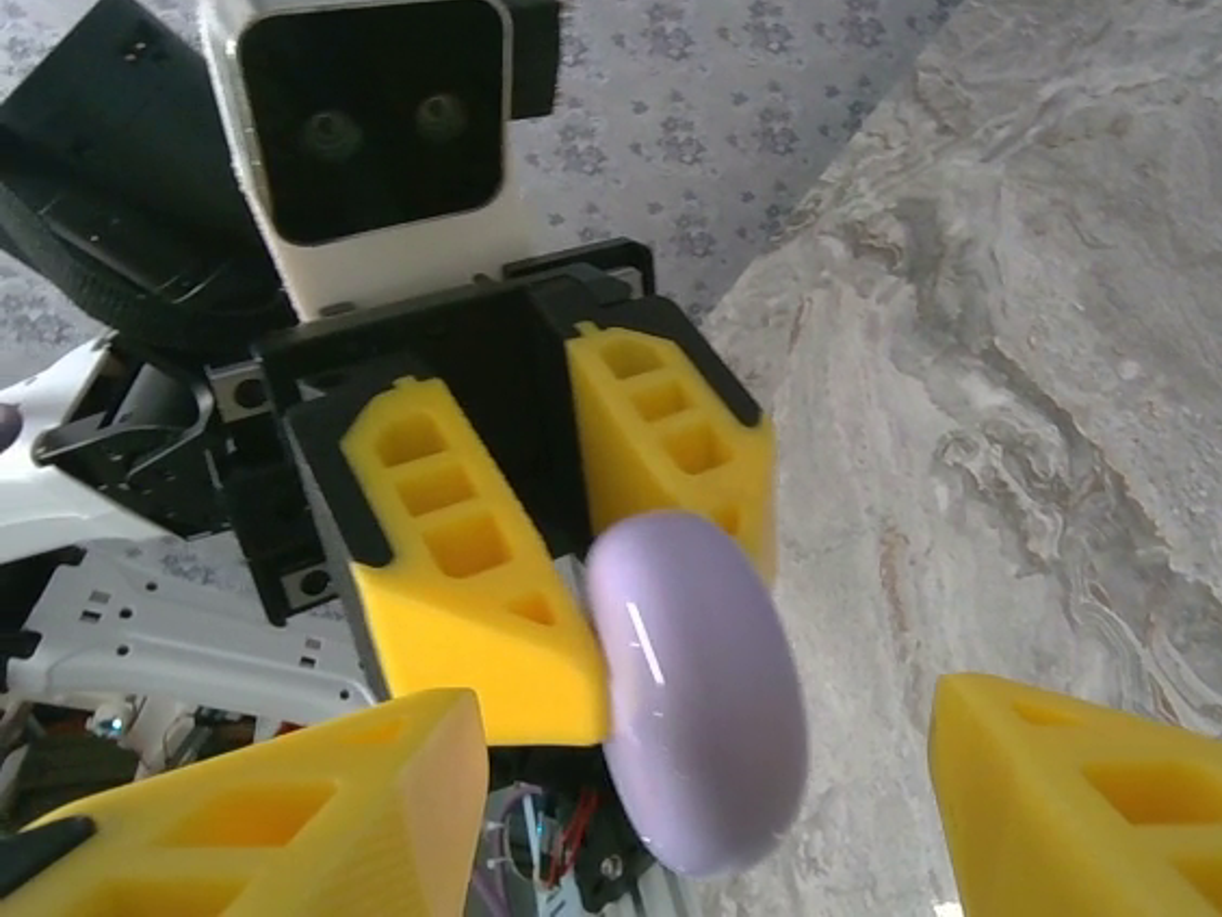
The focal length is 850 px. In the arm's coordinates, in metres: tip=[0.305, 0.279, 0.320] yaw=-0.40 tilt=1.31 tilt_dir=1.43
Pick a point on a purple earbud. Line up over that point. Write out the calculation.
Purple earbud: at (709, 727)
Where the gripper would land: (745, 734)
Gap right in the image ≈ -0.004 m
Gap up in the image ≈ 0.002 m
Image right, in the arm's axes = (cos(yaw), sin(yaw)) = (cos(-0.40), sin(-0.40)) = (0.921, -0.389)
Image up, in the arm's axes = (-sin(yaw), cos(yaw)) = (0.389, 0.921)
Move = gap right · image right + gap up · image up = -0.004 · (0.921, -0.389) + 0.002 · (0.389, 0.921) = (-0.003, 0.003) m
New position = tip + move = (0.305, 0.279) + (-0.003, 0.003) = (0.302, 0.282) m
Length of the move = √((-0.003)² + 0.003²) = 0.004 m
Lined up before the move (within 0.02 m)? 0.004 < 0.02, so yes
